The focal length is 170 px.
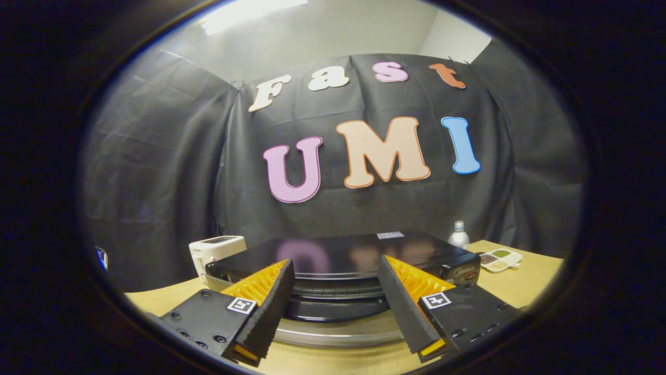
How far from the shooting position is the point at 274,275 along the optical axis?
0.113 meters

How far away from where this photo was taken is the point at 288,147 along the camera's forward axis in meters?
0.758

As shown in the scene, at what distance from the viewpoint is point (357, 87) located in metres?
0.694

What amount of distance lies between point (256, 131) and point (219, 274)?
2.928 feet

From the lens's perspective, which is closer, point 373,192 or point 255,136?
point 373,192

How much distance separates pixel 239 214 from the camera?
0.806m

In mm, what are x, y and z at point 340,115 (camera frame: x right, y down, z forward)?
(11, -409, 701)

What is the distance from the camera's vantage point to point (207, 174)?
2.443ft

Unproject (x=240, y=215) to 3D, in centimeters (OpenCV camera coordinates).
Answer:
(-52.3, 13.0, 80.5)

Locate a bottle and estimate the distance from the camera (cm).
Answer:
(458, 235), 34.3 cm

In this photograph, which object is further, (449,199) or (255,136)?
(255,136)

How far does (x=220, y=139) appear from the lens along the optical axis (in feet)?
2.713

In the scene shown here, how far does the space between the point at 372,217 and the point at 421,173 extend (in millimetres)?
285

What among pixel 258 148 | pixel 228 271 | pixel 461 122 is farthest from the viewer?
pixel 258 148

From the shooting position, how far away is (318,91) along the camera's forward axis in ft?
2.466

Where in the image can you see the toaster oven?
[343,255]

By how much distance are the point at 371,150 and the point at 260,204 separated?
0.596 metres

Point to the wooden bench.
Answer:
(520, 284)

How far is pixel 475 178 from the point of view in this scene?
1.851ft

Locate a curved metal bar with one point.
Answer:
(333, 333)

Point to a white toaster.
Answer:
(214, 249)

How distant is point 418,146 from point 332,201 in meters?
0.443
